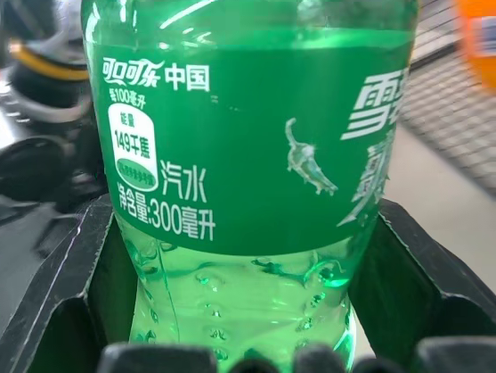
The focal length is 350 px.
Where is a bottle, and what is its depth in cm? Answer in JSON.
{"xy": [220, 223], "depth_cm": 5.7}
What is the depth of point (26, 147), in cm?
27.1
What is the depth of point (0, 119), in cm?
26.1
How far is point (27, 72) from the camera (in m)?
0.251
